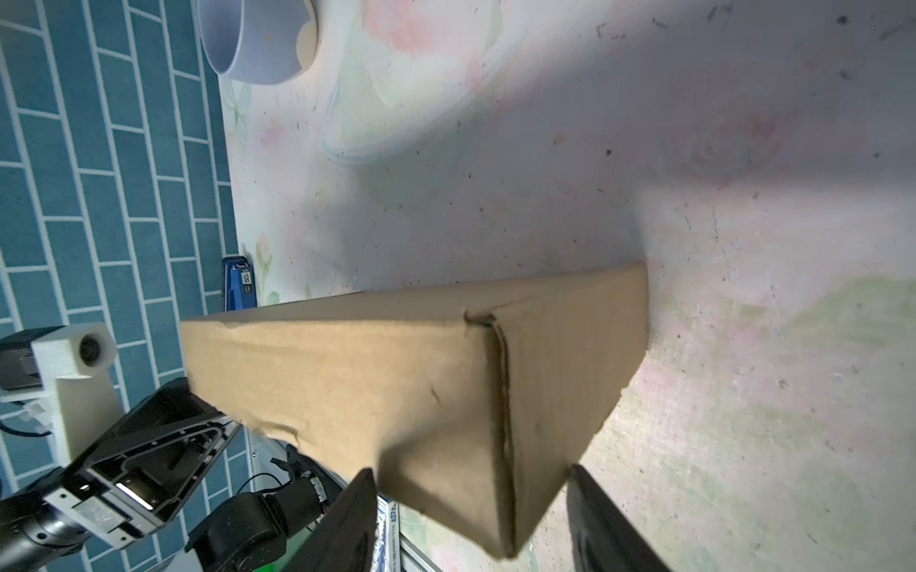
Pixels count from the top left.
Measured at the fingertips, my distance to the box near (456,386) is 38 millimetres.
